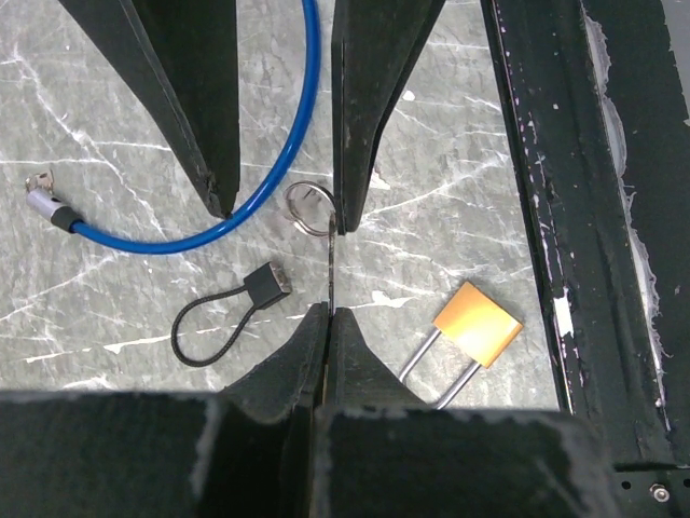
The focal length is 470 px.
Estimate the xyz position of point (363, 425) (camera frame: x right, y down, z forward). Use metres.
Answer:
(0.001, 0.012, 0.033)

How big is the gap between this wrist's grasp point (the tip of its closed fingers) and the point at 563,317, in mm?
274

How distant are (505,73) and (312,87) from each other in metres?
0.168

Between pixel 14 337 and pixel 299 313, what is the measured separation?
0.352 meters

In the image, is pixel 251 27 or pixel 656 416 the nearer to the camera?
pixel 656 416

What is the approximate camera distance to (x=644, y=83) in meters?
0.344

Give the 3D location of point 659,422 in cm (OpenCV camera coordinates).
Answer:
(23.2, 12.1, 33.5)

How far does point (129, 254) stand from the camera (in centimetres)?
48.7

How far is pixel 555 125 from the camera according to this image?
0.365 m

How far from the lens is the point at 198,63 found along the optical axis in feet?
0.352

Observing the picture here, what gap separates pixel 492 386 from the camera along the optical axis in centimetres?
37.4

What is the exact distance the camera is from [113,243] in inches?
19.02

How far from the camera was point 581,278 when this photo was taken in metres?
0.356

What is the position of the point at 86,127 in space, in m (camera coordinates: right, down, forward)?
(-0.281, -0.143, 0.510)

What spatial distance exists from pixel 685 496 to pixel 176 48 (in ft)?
1.378

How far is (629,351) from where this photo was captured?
0.343 meters

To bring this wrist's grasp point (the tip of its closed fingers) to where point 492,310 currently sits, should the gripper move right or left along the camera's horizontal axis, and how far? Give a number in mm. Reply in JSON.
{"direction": "right", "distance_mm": 118}

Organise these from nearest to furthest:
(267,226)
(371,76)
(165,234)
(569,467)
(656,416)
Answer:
(569,467)
(371,76)
(656,416)
(267,226)
(165,234)

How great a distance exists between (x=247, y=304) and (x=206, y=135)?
13.45 inches

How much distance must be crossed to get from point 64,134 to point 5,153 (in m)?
0.088

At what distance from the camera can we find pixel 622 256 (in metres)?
0.346

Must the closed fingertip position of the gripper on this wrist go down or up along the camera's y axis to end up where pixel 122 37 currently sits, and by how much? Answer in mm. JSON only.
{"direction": "up", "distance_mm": 61}

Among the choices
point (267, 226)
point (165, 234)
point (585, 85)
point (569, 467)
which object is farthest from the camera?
point (165, 234)

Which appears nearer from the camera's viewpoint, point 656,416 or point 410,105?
point 656,416

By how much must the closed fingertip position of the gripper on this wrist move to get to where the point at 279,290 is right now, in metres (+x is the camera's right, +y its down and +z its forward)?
(-0.054, 0.010, 0.264)

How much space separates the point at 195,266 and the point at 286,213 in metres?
0.109

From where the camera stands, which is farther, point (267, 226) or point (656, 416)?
point (267, 226)
